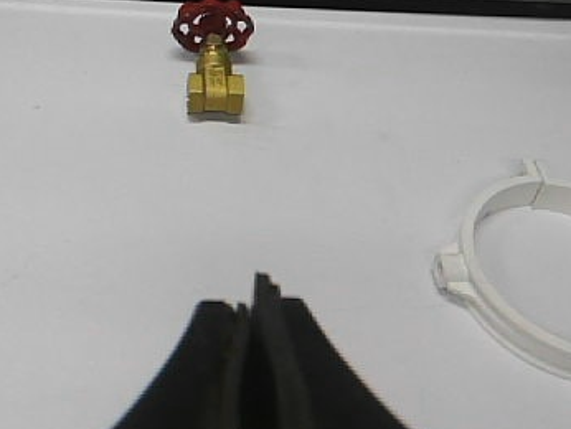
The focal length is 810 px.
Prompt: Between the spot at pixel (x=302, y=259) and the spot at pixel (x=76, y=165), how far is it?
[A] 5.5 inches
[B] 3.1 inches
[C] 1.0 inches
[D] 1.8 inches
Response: A

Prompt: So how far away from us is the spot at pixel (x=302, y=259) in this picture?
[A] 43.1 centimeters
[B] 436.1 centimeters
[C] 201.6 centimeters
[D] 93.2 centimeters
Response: A

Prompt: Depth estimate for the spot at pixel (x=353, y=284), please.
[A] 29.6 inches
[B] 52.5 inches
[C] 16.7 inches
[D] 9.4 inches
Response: C

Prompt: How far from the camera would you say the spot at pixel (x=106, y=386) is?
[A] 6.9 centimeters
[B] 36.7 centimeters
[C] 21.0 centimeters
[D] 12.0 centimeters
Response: B

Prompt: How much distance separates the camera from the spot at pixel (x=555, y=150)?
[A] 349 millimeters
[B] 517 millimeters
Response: B

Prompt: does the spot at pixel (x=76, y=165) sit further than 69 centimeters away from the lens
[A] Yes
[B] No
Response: B

